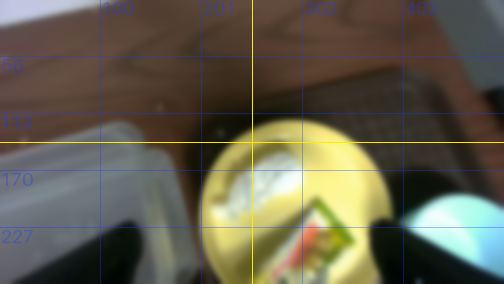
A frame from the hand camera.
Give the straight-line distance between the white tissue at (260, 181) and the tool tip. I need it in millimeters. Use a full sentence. The white tissue at (260, 181) sits 154 mm from the gripper's fingertips.
